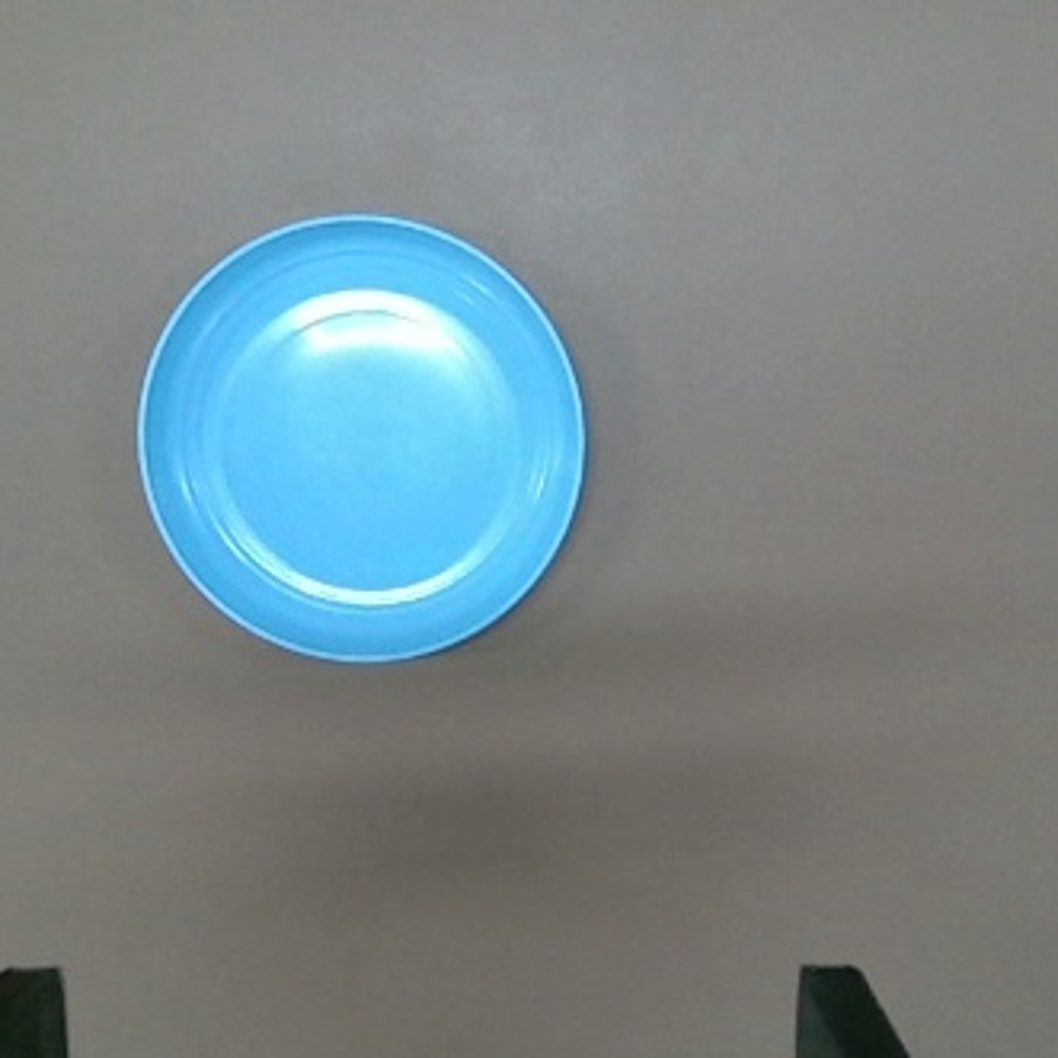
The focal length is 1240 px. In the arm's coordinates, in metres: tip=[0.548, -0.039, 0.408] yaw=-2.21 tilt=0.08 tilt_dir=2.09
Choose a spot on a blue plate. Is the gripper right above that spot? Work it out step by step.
Blue plate: at (359, 429)
Going straight down, the gripper lands at: (520, 523)
Error right in the image ≈ -0.073 m
Error up in the image ≈ 0.043 m
Image right, in the arm's axes = (cos(yaw), sin(yaw)) = (cos(-2.21), sin(-2.21)) = (-0.597, -0.803)
Image up, in the arm's axes = (-sin(yaw), cos(yaw)) = (0.803, -0.597)
Move = error right × image right + error up × image up = -0.073 × (-0.597, -0.803) + 0.043 × (0.803, -0.597) = (0.078, 0.033) m
New position = tip + move = (0.548, -0.039) + (0.078, 0.033) = (0.626, -0.006) m
Distance to move = √(0.078² + 0.033²) = 0.085 m
Lined up (within 0.02 m)? 0.085 ≥ 0.02, so no
